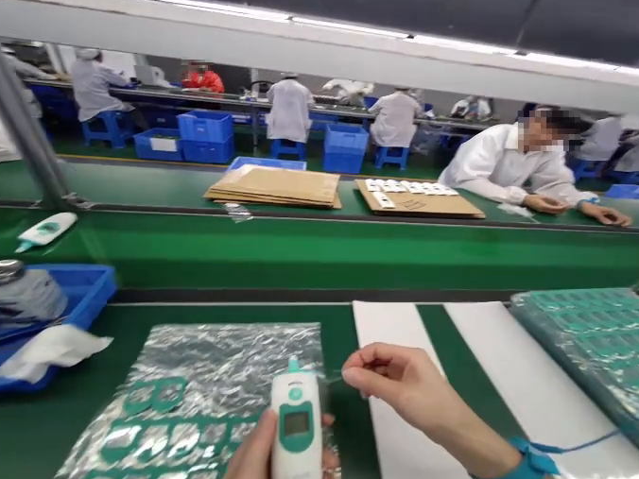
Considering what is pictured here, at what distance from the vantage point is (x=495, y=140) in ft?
3.612

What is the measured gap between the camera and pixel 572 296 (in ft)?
1.652

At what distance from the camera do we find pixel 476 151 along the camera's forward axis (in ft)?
3.762

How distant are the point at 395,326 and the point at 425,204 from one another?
57.6 cm

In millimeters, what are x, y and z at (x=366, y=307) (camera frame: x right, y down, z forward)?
(82, 154, 527)

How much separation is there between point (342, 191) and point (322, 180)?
87 mm

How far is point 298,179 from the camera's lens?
95.0cm

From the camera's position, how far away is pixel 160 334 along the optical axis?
1.501ft

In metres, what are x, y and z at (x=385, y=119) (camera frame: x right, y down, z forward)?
(0.749, -1.819, 3.131)

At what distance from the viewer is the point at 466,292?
0.561 metres

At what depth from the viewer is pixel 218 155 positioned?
123.54 inches

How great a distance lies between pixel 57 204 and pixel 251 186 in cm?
46.5

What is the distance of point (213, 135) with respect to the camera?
2.925 m

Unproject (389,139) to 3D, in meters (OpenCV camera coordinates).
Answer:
(0.749, -1.423, 2.978)

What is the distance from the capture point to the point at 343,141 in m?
2.976
